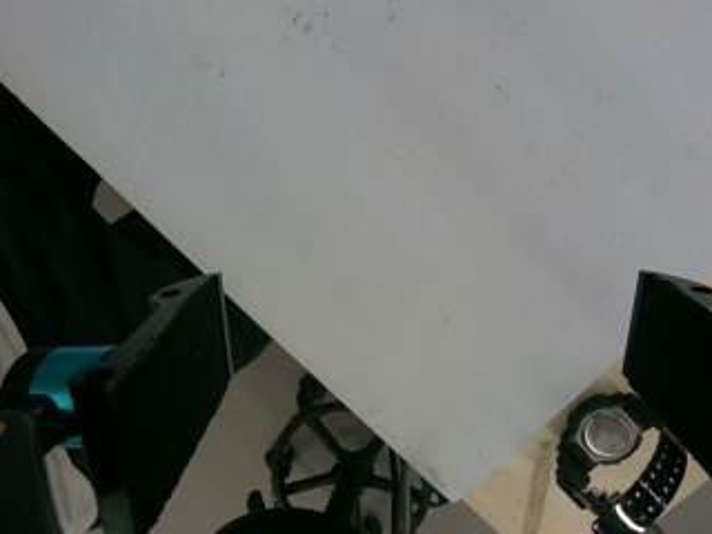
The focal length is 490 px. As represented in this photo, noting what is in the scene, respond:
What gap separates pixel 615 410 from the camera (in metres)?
0.331

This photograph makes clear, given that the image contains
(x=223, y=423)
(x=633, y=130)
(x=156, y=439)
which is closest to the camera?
(x=156, y=439)

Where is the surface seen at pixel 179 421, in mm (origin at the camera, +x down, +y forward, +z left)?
(26, 82, 30)

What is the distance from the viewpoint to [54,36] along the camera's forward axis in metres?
0.368

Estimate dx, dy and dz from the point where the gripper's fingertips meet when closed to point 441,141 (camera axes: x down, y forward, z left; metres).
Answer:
(-0.092, 0.214, -0.045)

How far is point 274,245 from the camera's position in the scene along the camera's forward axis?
0.358m

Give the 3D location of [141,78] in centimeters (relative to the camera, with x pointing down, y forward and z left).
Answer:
(-13.8, 36.0, 15.7)

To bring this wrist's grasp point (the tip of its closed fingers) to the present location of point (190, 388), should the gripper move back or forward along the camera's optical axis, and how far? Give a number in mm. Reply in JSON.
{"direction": "back", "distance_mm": 25}

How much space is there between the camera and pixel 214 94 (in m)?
0.351

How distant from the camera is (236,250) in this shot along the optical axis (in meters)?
0.364

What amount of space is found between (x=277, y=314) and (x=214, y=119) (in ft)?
0.492

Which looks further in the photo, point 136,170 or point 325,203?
point 136,170

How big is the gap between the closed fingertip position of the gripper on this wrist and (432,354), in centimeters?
24.7

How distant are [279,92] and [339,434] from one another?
0.906 m

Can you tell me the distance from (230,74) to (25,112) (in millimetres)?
256

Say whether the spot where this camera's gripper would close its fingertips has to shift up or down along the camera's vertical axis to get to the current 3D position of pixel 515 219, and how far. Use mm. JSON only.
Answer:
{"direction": "up", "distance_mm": 39}

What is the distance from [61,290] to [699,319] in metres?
0.445

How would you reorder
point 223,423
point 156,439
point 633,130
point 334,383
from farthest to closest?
1. point 223,423
2. point 334,383
3. point 633,130
4. point 156,439

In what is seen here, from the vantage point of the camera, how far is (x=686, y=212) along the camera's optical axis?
304mm

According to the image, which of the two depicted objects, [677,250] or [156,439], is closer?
[156,439]

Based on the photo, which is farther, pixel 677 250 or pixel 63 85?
pixel 63 85

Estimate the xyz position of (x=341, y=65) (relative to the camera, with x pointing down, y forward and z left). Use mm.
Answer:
(-138, 332, 10)

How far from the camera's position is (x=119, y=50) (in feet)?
1.181

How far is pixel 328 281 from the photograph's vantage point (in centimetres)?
35.4

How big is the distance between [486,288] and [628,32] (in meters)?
0.186

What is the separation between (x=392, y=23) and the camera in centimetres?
32.1

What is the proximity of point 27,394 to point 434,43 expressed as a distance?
0.316 meters
